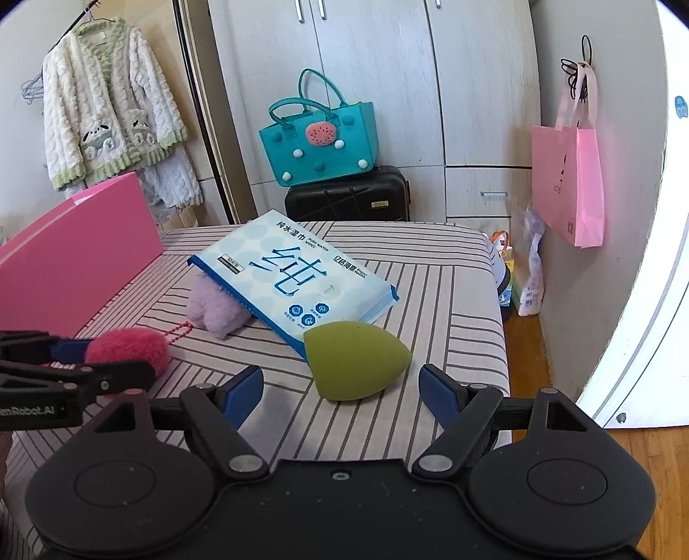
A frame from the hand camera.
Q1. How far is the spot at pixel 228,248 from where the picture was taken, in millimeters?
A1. 213 mm

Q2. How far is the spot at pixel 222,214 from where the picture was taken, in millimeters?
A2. 1330 mm

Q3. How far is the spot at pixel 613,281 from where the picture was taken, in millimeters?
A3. 479 mm

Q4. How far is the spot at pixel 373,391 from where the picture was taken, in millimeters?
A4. 151 mm

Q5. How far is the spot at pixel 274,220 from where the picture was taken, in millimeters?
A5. 240 mm

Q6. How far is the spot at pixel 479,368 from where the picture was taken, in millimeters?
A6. 162 mm

